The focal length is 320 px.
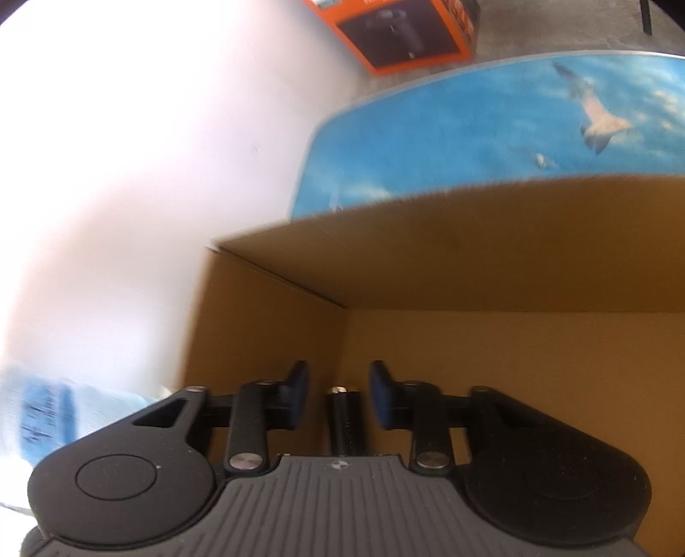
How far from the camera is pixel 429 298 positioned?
0.518ft

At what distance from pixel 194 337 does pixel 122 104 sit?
2.321ft

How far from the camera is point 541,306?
0.134 metres

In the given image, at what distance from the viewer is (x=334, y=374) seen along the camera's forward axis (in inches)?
7.97

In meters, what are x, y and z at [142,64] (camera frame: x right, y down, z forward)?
(-0.469, -0.537, 0.498)

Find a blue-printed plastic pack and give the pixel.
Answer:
(43, 416)

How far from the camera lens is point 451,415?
0.260ft

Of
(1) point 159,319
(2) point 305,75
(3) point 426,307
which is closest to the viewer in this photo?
(3) point 426,307

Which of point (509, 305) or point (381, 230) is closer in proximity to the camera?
point (381, 230)

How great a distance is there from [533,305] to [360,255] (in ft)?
0.289

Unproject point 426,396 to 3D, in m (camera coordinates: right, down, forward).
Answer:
(0.024, 0.029, 0.083)

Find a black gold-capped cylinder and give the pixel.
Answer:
[345, 424]

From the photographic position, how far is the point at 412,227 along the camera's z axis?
0.093 metres

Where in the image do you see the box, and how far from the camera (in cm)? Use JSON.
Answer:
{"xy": [428, 257], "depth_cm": 11.1}

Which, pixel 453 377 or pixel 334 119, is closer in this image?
pixel 453 377

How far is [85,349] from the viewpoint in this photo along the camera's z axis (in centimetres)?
50.9

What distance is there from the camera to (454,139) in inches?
8.27

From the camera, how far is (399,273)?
13.2 centimetres

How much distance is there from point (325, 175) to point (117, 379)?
0.637 metres

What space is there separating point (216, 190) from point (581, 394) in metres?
0.806
